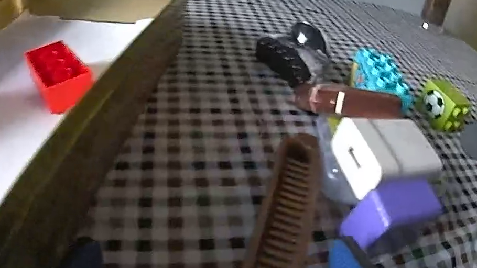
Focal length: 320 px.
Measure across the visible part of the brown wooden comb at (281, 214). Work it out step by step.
Physical size: about 2.5 cm
Endpoints: (260, 208), (313, 224)
Size in pixels = sqrt((313 - 260)^2 + (224 - 208)^2) = 55 px
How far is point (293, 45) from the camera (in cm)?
23.6
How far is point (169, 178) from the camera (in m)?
0.162
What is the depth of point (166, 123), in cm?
19.2
